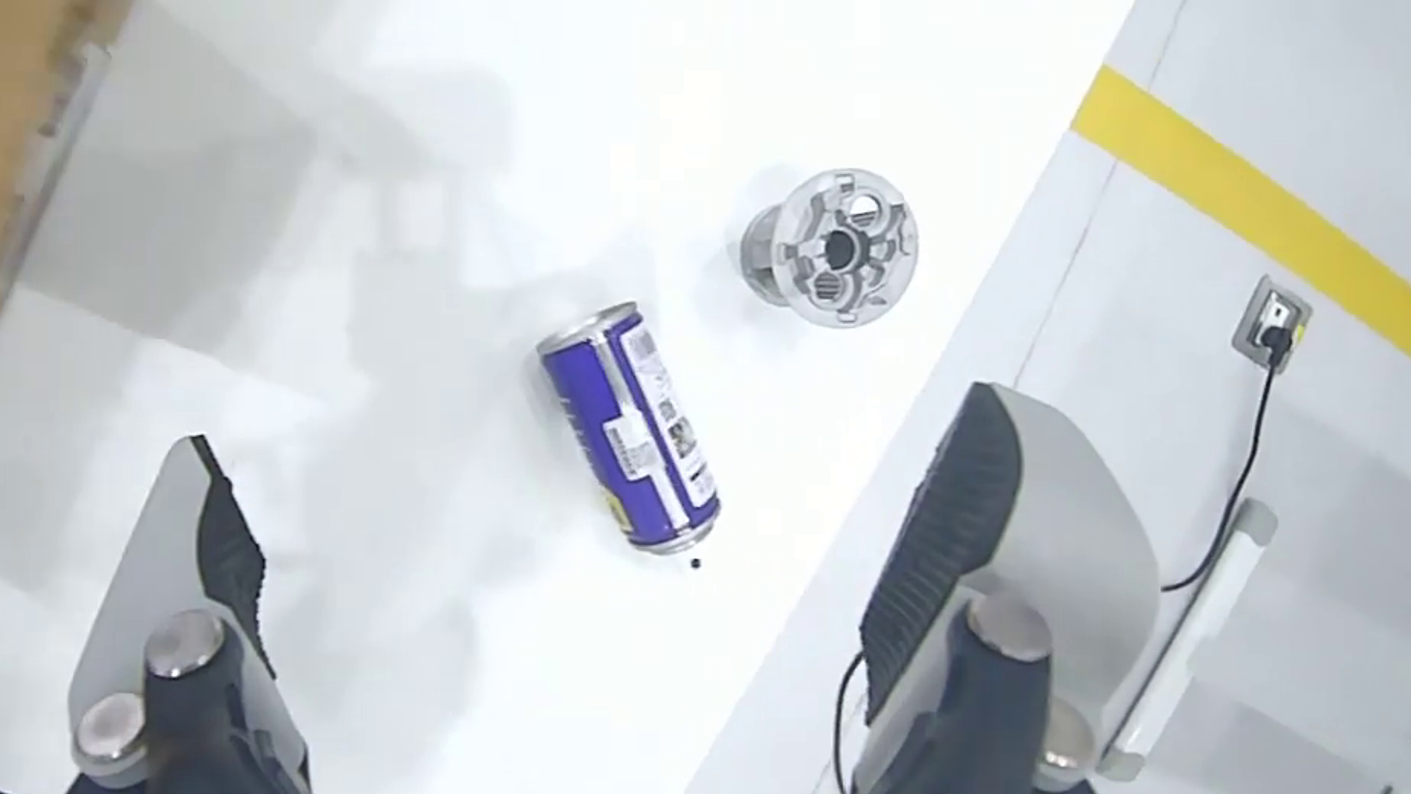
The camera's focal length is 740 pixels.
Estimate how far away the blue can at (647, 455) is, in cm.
28.8
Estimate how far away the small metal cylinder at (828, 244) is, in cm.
27.3
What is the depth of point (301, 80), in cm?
28.3
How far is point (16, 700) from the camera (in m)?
0.306
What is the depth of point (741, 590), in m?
0.341
